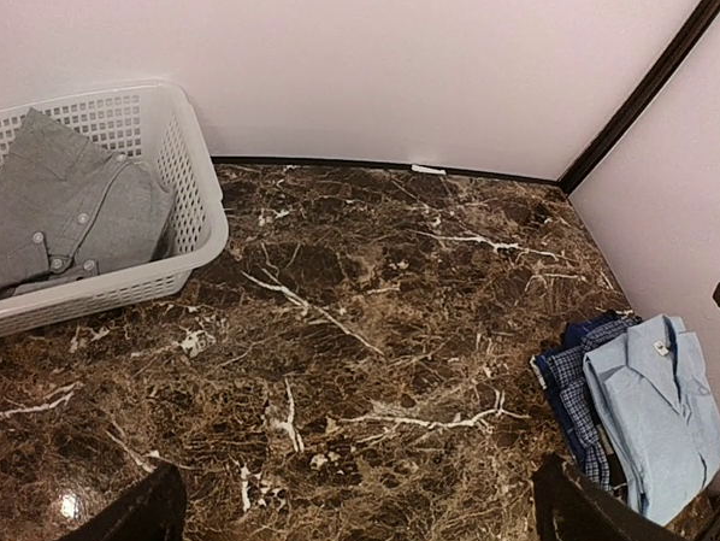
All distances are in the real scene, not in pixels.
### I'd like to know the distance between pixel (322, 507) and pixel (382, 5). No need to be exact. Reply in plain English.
~0.52m

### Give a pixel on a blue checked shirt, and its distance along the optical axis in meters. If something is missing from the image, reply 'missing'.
(566, 390), 0.42m

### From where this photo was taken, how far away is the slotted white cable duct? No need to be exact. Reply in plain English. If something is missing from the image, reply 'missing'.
missing

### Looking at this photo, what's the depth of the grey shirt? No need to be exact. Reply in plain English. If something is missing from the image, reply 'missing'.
It's about 0.35m away.

